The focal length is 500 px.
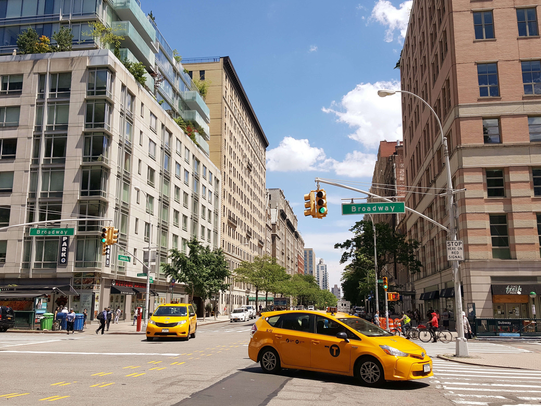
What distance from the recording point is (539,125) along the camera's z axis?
3663cm

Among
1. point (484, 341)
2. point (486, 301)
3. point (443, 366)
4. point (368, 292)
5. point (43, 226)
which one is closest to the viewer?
point (443, 366)

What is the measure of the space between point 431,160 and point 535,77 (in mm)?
13251

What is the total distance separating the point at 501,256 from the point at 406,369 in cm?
2824

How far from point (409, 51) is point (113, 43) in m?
37.6

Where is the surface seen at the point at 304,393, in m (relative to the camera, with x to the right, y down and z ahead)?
(0.69, 3.85, 10.05)

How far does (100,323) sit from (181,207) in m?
34.8

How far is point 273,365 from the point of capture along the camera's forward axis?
42.2 feet

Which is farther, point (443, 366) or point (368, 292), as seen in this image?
point (368, 292)

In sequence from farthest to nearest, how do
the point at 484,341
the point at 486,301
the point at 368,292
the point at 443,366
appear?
the point at 368,292 → the point at 486,301 → the point at 484,341 → the point at 443,366

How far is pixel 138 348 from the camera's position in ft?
68.5

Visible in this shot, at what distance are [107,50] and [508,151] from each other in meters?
36.0

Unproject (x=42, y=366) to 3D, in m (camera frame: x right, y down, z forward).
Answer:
(-6.51, 4.65, 14.21)

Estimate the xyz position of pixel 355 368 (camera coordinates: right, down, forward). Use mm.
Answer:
(1959, 3800, 11458)

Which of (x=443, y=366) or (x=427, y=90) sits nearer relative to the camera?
(x=443, y=366)

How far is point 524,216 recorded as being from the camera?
35.5 m

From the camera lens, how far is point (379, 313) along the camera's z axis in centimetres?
5773

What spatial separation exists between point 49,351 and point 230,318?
42700 millimetres

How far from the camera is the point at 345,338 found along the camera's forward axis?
11.5 m

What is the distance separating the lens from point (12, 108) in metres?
47.8

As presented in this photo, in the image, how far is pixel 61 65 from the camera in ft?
155

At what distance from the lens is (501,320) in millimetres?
30118

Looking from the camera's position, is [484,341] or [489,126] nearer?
[484,341]
